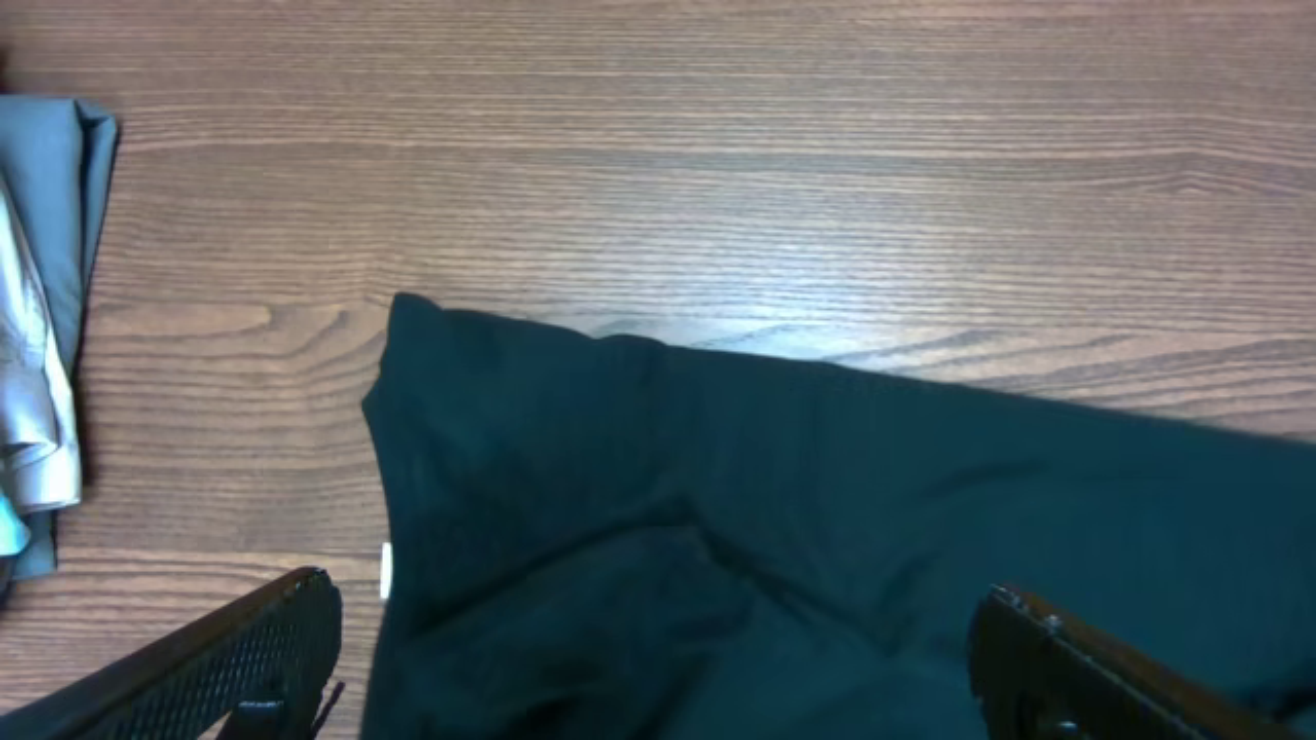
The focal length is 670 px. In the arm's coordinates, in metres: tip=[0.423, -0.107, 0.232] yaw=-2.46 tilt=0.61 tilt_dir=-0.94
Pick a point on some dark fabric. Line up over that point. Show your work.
Dark fabric: pixel (710, 531)
Spot straight below the gripper: (639, 514)
Offset right in the picture ≈ 0.035 m
Offset up in the picture ≈ -0.008 m
Picture right, in the arm's axes = (cos(yaw), sin(yaw)) = (cos(-2.46), sin(-2.46)) = (-0.777, -0.630)
Picture up, in the arm's axes = (-sin(yaw), cos(yaw)) = (0.630, -0.777)
Move = offset right * picture right + offset up * picture up = 0.035 * (-0.777, -0.630) + (-0.008) * (0.630, -0.777) = (-0.032, -0.016) m
Goal = tip + move = (0.423, -0.107) + (-0.032, -0.016) = (0.391, -0.123) m
Distance to move = sqrt((-0.032)^2 + (-0.016)^2) = 0.036 m
Already lined up (within 0.02 m)? 0.036 >= 0.02, so no
